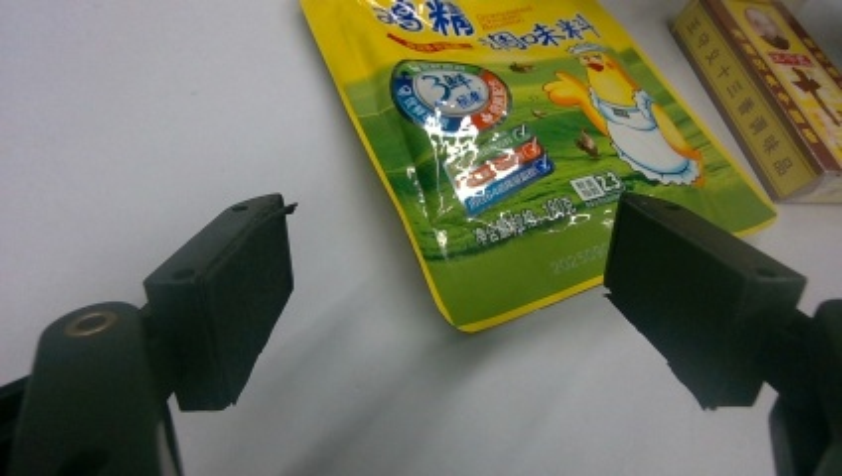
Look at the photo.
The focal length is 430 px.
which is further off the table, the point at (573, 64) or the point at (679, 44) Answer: the point at (573, 64)
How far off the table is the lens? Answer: 0.120 m
